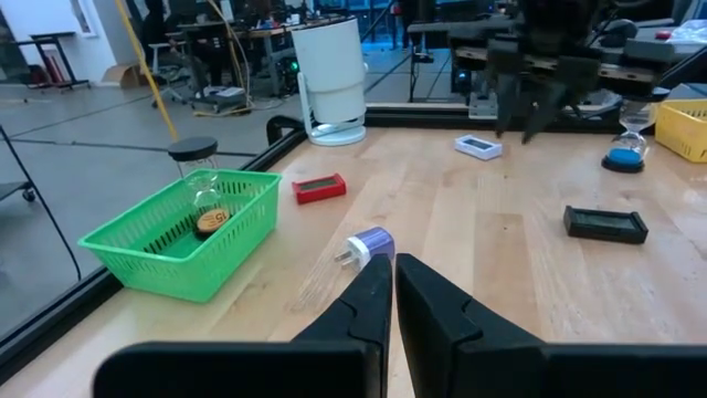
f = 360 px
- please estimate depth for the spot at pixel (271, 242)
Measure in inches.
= 14.5
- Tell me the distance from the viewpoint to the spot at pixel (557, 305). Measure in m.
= 0.269
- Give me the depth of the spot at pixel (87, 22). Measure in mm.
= 5221
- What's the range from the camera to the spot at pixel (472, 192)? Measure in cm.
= 43.2
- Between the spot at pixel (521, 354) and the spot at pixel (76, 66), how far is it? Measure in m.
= 7.212
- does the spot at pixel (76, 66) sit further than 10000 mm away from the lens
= no
